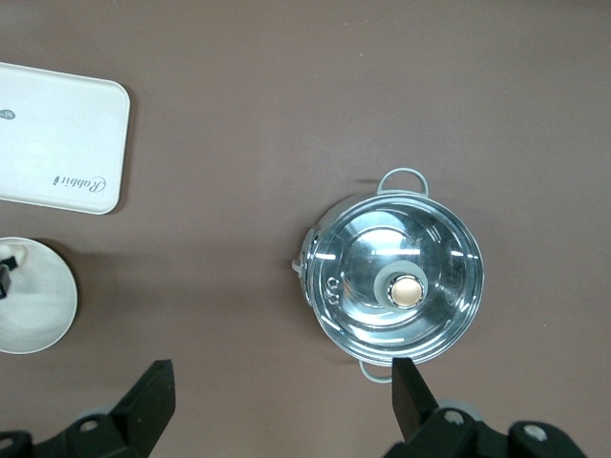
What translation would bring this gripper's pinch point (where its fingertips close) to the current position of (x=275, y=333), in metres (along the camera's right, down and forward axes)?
(-0.046, 0.121, 0.483)

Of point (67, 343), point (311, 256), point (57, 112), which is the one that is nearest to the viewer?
point (311, 256)

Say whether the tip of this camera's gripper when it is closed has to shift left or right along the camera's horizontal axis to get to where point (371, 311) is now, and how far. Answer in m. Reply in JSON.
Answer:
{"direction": "right", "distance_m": 0.113}

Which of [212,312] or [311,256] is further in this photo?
[212,312]

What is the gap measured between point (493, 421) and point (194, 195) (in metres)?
0.671

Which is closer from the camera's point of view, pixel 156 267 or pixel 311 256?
pixel 311 256

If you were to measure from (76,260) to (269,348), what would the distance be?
14.39 inches

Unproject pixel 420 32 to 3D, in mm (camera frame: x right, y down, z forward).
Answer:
(186, -327, 606)

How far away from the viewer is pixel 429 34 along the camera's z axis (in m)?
0.606

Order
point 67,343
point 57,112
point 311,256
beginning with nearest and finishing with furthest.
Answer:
point 311,256, point 57,112, point 67,343

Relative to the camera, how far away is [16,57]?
59.7cm

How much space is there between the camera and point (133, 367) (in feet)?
2.125

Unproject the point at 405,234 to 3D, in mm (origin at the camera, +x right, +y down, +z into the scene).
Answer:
(158, 6, 601)

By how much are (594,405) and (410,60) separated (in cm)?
70.1

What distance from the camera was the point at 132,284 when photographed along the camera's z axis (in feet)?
2.081

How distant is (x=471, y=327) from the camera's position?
25.67 inches

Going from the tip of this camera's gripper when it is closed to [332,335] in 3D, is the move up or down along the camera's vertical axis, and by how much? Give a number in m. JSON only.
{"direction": "down", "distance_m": 0.085}

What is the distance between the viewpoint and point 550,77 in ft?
2.019

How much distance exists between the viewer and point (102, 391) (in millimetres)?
651

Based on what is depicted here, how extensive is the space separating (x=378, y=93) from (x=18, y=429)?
85.9cm

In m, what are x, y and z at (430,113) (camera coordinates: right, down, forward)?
(0.205, -0.197, 0.618)

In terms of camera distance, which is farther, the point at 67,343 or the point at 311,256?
the point at 67,343

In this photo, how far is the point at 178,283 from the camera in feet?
2.085

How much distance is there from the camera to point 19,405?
0.650m

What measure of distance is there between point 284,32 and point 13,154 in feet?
1.613

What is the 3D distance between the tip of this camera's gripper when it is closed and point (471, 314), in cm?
43.2

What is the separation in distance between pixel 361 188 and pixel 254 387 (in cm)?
39.8
